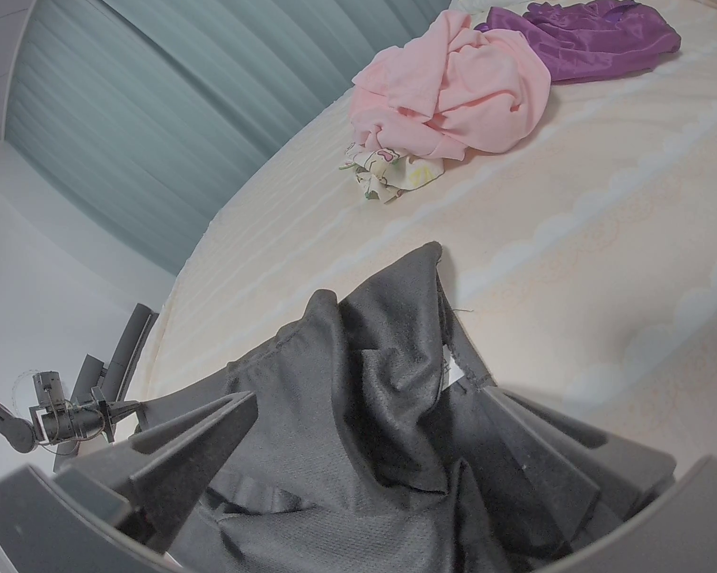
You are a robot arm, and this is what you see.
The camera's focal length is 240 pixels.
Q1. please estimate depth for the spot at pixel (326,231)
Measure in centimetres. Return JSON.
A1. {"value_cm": 26.9}

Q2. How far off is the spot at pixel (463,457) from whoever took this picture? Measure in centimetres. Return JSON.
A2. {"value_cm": 8.7}

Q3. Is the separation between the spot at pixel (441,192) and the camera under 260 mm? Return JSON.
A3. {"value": true}

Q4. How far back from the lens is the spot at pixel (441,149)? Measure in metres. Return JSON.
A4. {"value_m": 0.170}

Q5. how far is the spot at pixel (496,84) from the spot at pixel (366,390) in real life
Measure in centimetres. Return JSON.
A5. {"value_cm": 21.2}

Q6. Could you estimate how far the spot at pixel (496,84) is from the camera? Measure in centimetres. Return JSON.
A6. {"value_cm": 12.4}

